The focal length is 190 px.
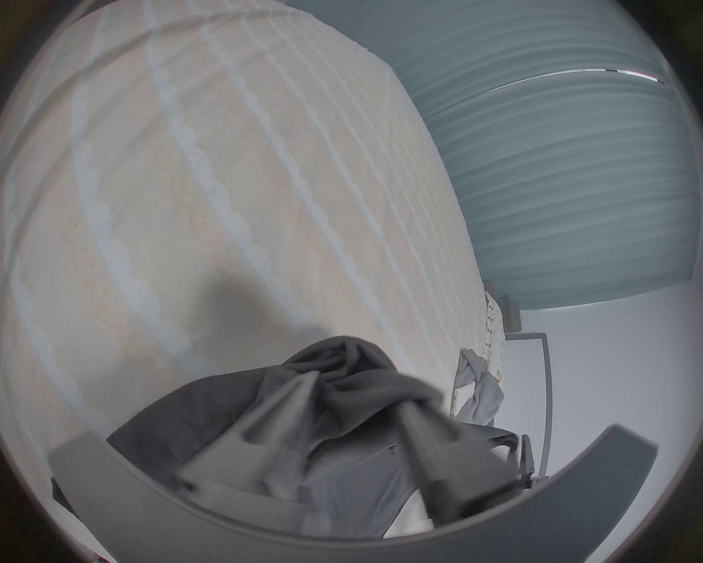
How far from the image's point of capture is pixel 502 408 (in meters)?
0.847

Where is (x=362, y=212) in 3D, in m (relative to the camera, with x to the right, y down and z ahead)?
(0.015, -0.083, 0.222)

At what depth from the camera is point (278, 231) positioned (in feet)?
0.459

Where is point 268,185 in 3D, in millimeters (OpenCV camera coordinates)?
(-66, -77, 136)

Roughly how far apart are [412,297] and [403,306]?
33 mm

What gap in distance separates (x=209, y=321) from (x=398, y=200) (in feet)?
1.008

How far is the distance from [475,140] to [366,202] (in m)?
1.213

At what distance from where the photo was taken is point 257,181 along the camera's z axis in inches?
5.09

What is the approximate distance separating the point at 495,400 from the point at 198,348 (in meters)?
0.654

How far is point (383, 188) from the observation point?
27.0cm

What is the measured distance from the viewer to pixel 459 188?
3.552 ft

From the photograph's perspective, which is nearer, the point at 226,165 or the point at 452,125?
the point at 226,165

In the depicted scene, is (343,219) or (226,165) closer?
(226,165)

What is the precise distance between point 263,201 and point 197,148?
0.216 ft

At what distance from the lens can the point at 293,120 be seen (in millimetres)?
159

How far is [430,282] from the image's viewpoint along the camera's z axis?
13.99 inches

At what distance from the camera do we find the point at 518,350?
1.070 meters

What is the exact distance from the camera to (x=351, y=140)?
230 millimetres

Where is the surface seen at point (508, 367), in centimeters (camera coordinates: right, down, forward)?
(112.3, 61.3, 103.5)

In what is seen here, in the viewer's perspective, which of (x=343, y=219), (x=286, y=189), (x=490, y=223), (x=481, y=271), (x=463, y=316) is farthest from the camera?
(x=481, y=271)

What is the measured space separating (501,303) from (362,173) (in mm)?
1814

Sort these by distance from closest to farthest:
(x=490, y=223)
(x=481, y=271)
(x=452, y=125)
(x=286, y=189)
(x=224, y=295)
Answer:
1. (x=224, y=295)
2. (x=286, y=189)
3. (x=452, y=125)
4. (x=490, y=223)
5. (x=481, y=271)

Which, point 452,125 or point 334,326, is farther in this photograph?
point 452,125
